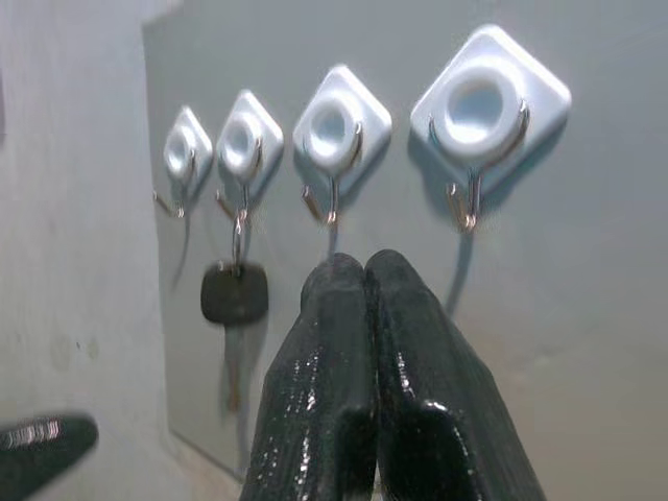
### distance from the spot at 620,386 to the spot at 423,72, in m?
0.126 m

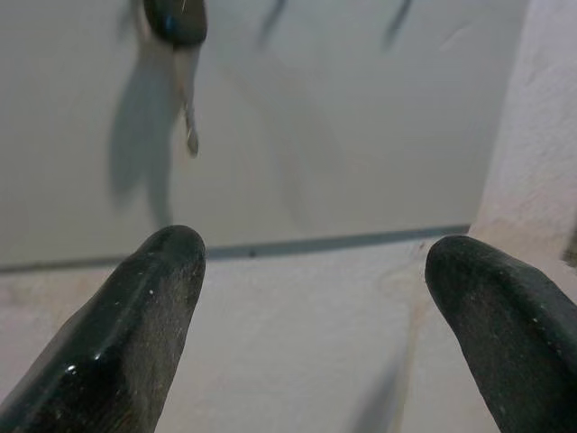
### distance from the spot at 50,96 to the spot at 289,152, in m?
0.111 m

